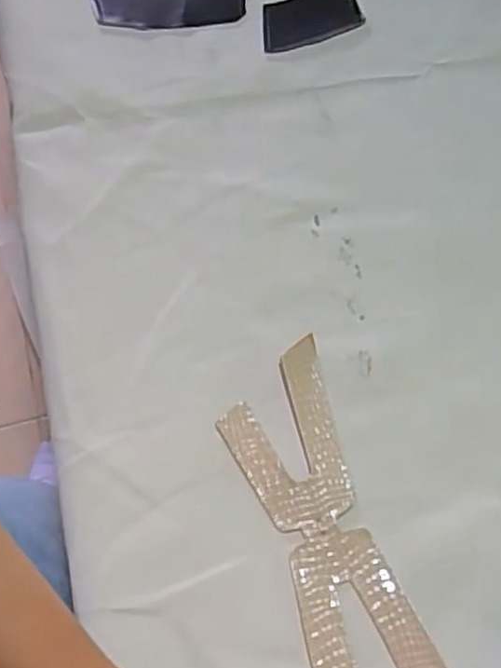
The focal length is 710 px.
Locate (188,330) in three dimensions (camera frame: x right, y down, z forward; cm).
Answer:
(-4.3, -0.3, 50.4)

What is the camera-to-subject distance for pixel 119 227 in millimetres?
536

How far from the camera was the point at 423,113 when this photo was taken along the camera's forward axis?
0.582m

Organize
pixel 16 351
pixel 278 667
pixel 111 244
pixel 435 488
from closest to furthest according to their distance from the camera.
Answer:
pixel 278 667
pixel 435 488
pixel 111 244
pixel 16 351

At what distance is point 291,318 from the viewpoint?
1.678 feet

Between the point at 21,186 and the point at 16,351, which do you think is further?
the point at 16,351

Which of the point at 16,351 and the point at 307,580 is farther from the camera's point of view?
the point at 16,351

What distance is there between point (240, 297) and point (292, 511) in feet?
0.508

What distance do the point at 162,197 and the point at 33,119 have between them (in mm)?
131

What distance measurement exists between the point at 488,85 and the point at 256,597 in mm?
452

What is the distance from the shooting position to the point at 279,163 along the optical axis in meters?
0.567

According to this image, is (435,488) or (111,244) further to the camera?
(111,244)

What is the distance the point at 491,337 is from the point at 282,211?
184 mm

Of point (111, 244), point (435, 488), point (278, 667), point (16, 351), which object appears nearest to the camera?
point (278, 667)

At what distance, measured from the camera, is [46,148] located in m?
0.573

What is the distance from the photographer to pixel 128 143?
573 millimetres

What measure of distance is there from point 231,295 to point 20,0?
1.154ft

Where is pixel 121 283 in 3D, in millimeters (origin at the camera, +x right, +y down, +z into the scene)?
(-93, -37, 518)

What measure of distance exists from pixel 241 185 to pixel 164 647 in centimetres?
33.3

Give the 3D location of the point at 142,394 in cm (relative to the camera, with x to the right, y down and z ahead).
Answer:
(-7.2, 4.1, 48.5)

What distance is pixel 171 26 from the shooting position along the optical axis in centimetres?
62.6

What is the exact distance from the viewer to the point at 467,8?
64.0 centimetres

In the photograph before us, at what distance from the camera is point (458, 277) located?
523mm
